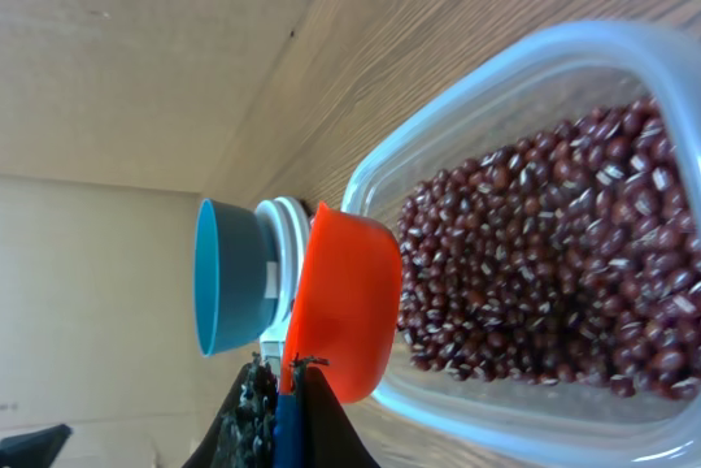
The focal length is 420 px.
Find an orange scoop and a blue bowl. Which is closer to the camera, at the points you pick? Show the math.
Orange scoop: pixel (343, 323), depth ≈ 12.3 cm
Blue bowl: pixel (236, 294), depth ≈ 38.7 cm
Comparison: 12.3 < 38.7
Closer: orange scoop
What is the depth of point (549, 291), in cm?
15.0
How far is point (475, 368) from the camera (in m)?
0.17
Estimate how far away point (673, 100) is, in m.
0.09
